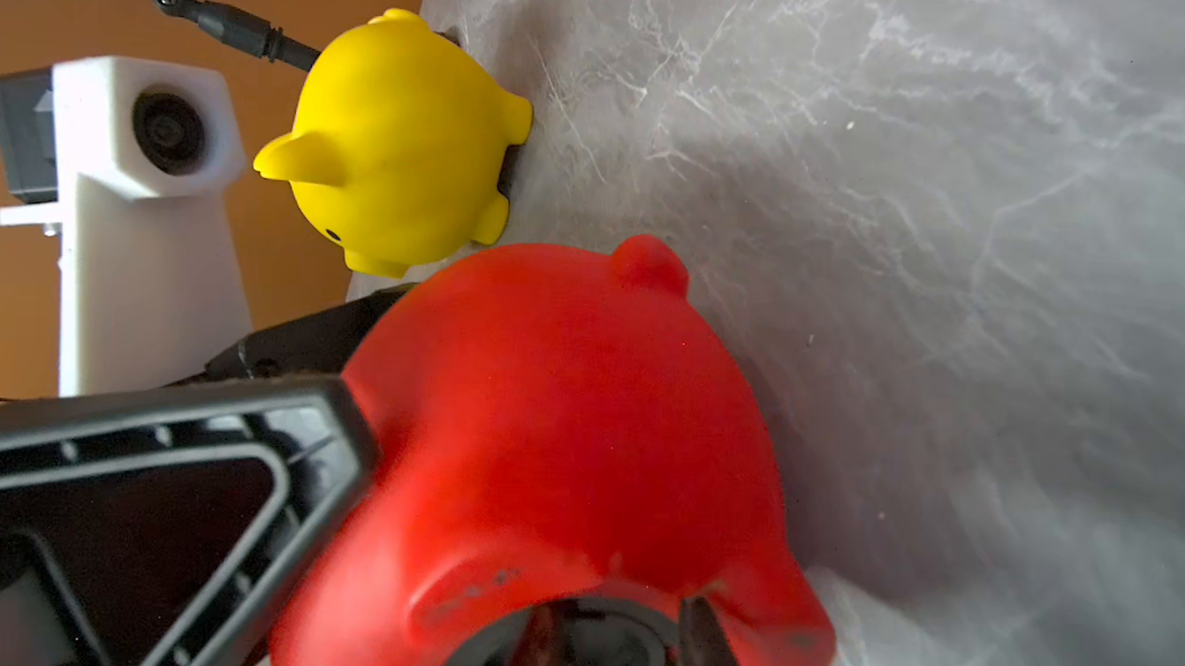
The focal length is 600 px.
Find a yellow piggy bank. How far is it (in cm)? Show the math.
Pixel: (389, 156)
Edges: (335, 241), (475, 61)
Size in pixels = sqrt((475 - 335)**2 + (241 - 61)**2) = 228 px
Physical size ~ 10.5 cm
Depth = focal length * physical size / size in pixels = 600 * 10.5 / 228 = 27.6 cm
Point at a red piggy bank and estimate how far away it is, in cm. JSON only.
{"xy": [578, 473], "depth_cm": 8.8}
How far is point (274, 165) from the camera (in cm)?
25.4
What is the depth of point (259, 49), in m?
0.405
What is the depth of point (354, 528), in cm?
9.2
